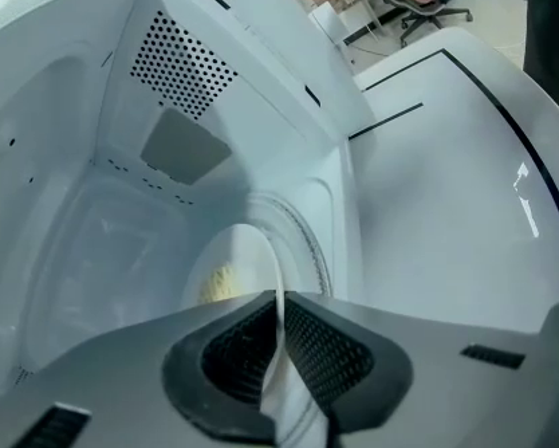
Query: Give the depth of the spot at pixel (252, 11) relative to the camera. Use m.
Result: 0.091 m
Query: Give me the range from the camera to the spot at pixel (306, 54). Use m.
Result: 0.121 m
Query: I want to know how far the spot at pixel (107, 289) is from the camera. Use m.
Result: 0.206 m
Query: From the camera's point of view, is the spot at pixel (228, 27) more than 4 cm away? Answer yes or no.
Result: Yes
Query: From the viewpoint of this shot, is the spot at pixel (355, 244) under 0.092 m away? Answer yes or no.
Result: No
